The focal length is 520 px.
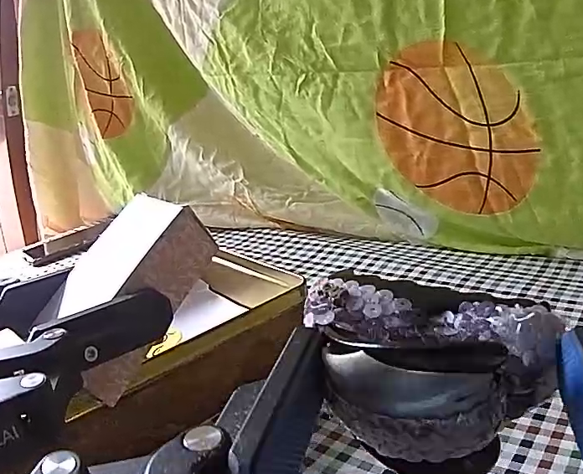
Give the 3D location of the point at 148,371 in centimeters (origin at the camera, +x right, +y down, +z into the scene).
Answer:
(-8.0, 7.1, 26.6)

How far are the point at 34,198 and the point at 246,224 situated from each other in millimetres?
445

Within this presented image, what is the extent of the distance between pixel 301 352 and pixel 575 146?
364mm

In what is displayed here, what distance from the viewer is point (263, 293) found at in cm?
39.6

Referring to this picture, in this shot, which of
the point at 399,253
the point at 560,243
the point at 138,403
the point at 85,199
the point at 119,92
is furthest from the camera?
the point at 85,199

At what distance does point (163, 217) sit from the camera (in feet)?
0.624

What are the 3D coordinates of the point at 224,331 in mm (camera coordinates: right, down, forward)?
(-41, 54, 297)

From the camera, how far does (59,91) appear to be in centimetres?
77.5

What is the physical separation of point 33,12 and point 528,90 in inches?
30.61

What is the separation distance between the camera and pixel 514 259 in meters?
0.457

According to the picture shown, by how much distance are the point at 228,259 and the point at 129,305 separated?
258 mm

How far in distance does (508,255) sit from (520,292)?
8.1 cm

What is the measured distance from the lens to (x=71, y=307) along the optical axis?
185mm

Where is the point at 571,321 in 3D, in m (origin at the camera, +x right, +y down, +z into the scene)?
(0.201, 0.065, 0.333)

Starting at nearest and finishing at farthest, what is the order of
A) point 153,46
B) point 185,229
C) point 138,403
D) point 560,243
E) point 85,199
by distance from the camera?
1. point 185,229
2. point 138,403
3. point 560,243
4. point 153,46
5. point 85,199

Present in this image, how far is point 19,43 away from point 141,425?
0.748 meters

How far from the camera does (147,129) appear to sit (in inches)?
26.60

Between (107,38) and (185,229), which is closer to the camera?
(185,229)

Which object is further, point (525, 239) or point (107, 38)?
point (107, 38)

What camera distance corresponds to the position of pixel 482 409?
0.100 metres

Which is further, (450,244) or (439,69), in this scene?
(450,244)

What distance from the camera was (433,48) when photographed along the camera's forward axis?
1.371 feet

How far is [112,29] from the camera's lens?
25.67 inches
